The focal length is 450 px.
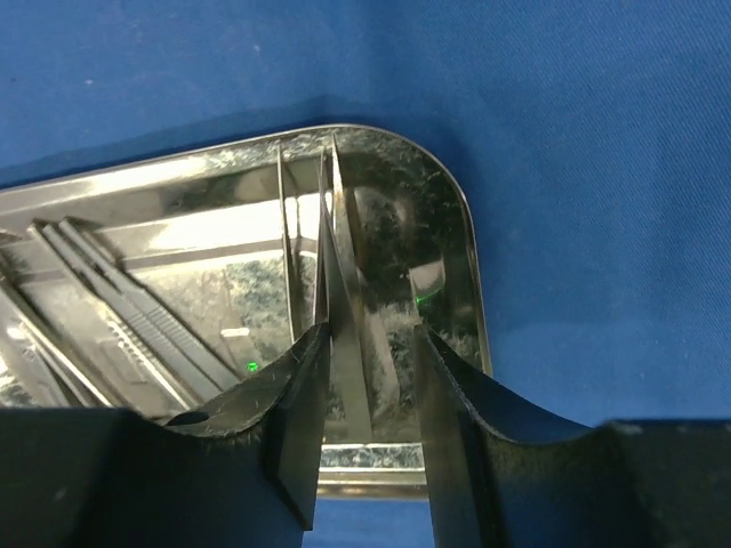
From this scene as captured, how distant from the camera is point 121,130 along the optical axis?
0.133m

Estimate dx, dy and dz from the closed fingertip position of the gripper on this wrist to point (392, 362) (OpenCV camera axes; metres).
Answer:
(0.008, 0.013, 0.019)

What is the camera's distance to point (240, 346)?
0.175 m

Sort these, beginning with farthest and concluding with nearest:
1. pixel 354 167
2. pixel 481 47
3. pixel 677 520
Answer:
1. pixel 354 167
2. pixel 481 47
3. pixel 677 520

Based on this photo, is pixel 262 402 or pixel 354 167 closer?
pixel 262 402

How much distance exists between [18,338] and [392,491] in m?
0.177

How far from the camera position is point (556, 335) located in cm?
14.9

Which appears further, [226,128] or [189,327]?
[189,327]

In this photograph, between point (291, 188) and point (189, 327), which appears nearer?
point (291, 188)

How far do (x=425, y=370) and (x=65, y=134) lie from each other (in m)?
0.130

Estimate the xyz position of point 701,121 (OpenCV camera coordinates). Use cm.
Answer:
(7.9, -3.9, 10.8)

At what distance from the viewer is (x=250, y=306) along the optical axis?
6.41 inches

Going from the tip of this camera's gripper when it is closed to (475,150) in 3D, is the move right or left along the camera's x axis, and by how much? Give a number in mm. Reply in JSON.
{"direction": "right", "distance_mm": 28}

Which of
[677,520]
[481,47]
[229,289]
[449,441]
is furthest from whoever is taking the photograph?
[229,289]

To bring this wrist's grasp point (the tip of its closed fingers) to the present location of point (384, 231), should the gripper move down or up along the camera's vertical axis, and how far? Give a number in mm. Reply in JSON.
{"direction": "up", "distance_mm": 33}

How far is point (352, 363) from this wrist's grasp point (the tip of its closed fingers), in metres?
0.025

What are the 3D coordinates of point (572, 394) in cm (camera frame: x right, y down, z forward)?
(7.2, 4.1, 16.2)

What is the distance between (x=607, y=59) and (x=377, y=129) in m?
0.057

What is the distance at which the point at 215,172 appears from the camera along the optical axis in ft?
0.441

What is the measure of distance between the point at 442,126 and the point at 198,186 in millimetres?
76

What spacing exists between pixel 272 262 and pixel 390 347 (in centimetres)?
5.2

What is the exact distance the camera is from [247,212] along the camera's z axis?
0.142m

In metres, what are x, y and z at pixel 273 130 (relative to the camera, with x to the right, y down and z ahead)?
(-0.028, -0.042, 0.126)

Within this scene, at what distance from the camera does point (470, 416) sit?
0.242 feet

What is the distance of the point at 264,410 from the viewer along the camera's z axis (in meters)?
0.078

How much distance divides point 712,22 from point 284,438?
123mm

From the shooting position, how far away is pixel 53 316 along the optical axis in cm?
18.2
